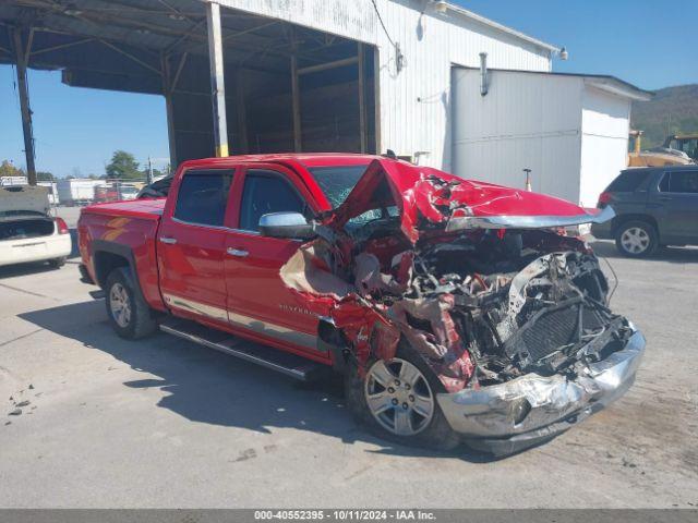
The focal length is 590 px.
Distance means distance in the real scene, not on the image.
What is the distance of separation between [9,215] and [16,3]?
6.62m

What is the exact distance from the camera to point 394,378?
3.77 meters

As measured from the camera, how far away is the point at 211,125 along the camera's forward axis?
80.2 ft

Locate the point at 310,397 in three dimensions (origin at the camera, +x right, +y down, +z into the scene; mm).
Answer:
(-312, 1093, 4719)

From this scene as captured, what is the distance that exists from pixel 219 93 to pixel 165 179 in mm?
5667

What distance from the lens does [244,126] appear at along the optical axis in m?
25.3

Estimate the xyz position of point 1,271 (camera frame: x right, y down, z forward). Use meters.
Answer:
(-7.20, 0.21, 12.15)

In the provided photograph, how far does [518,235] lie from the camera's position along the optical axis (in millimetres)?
4277

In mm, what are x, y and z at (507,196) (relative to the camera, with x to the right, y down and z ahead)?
(1099, -449, 4059)

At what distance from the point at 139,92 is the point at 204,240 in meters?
19.8

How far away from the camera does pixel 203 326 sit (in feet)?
19.5

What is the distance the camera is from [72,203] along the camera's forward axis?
44.4 meters

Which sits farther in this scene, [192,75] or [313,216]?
[192,75]

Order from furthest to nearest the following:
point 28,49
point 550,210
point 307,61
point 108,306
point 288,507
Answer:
point 307,61, point 28,49, point 108,306, point 550,210, point 288,507

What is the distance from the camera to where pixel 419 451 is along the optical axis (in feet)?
12.2

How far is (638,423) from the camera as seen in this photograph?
4.03m

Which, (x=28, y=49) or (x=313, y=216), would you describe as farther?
(x=28, y=49)

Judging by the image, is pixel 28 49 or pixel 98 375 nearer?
pixel 98 375

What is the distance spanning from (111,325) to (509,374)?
5.24 meters

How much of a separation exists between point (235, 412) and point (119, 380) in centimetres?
147

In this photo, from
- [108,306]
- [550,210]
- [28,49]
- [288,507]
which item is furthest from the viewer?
[28,49]

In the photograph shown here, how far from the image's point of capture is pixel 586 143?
16.1 m

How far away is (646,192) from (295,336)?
8.93 m
